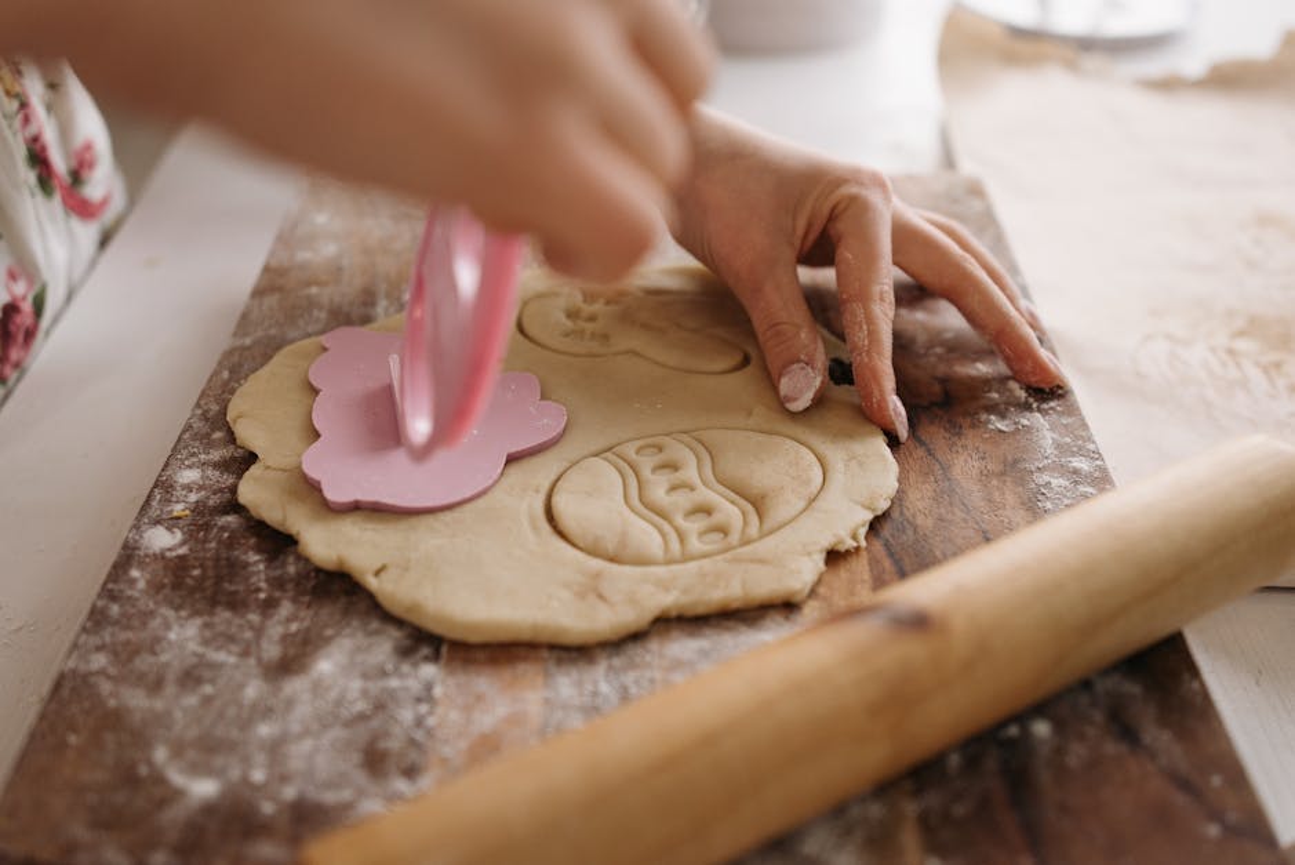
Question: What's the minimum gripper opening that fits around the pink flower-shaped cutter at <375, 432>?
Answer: 0.07 metres

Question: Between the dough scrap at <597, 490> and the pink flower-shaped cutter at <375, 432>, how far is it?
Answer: 0.07 metres

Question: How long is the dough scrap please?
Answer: 0.19 metres

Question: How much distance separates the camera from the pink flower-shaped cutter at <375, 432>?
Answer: 0.58 metres

